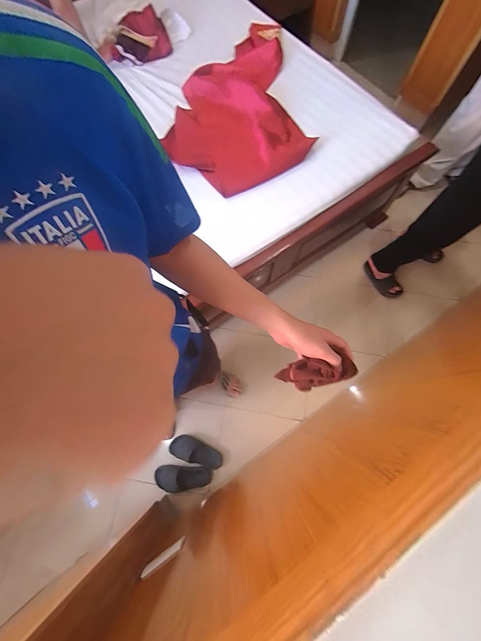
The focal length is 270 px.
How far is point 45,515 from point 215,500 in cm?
82.1

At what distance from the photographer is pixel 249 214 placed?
108.9cm

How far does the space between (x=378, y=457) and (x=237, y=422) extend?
913mm

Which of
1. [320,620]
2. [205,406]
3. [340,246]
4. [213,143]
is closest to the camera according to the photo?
[320,620]

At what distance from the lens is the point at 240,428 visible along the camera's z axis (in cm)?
129.6

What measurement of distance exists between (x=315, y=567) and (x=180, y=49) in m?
2.042

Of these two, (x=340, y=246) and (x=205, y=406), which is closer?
(x=205, y=406)

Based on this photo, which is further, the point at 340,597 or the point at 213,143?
the point at 213,143

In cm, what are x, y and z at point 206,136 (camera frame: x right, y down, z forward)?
(-14.7, -80.4, 117.1)

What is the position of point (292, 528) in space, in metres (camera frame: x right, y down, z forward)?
(0.086, 0.344, 0.442)

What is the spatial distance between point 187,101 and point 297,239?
87.9 cm

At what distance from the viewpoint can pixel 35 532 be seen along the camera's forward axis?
1.208m

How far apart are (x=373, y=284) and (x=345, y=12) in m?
2.021

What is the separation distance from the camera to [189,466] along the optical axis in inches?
47.73

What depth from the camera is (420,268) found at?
1.461 m

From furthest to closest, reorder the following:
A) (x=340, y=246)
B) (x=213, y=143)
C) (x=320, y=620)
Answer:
1. (x=340, y=246)
2. (x=213, y=143)
3. (x=320, y=620)

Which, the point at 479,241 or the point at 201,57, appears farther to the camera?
the point at 479,241

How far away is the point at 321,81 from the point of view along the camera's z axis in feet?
4.136

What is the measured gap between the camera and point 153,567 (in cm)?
69.2

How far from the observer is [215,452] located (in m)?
1.239

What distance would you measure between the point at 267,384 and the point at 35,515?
124.3 cm

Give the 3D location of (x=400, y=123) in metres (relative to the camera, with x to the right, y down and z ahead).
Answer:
(0.703, -0.867, 1.178)

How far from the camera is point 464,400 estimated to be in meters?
0.454
